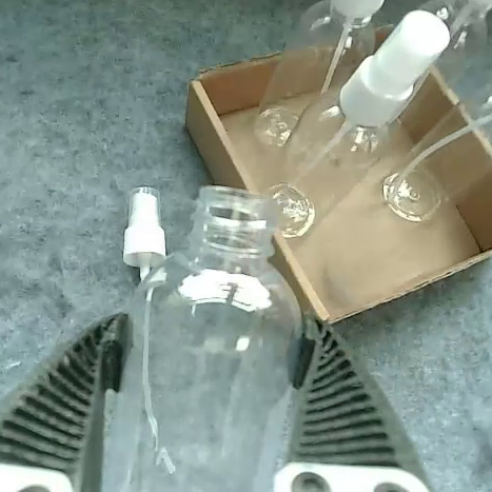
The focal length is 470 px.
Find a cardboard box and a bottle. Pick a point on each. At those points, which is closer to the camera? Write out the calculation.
Cardboard box: pixel (363, 257), depth: about 28.6 cm
Bottle: pixel (335, 144), depth: about 21.4 cm
Depths: 21.4 < 28.6
Closer: bottle
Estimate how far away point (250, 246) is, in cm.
12.7
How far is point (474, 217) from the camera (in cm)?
30.0
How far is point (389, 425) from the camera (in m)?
0.087
